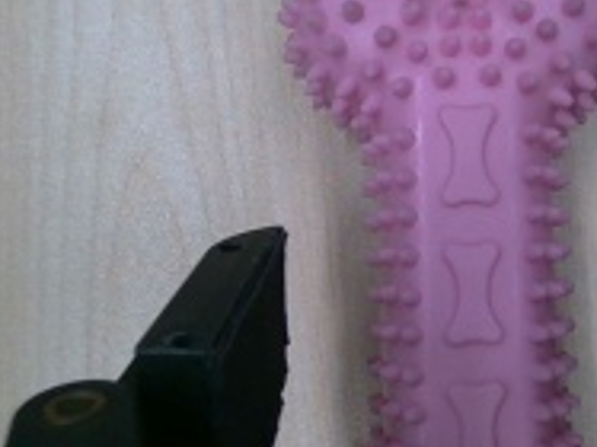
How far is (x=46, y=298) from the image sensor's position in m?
0.141

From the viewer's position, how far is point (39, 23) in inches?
5.69

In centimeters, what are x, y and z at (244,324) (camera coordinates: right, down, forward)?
(-0.6, 1.1, 7.8)

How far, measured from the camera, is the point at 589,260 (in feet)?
0.411

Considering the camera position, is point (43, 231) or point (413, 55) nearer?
point (413, 55)

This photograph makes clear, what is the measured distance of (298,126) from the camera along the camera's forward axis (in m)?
0.135

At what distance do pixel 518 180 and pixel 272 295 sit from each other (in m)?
0.042

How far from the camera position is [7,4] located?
0.146 m

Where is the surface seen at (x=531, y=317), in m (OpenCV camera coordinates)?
(0.035, 0.014, 0.101)

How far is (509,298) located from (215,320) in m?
0.048

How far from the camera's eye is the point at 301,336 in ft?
0.436

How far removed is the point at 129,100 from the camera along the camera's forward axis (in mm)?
141

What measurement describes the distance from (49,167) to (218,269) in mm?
68

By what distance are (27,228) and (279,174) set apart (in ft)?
0.165

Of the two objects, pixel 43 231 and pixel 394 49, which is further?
pixel 43 231

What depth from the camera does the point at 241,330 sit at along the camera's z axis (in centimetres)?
7.7

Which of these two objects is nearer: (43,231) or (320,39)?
(320,39)

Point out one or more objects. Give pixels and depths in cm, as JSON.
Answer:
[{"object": "bone toy", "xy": [464, 241], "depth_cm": 10.3}]
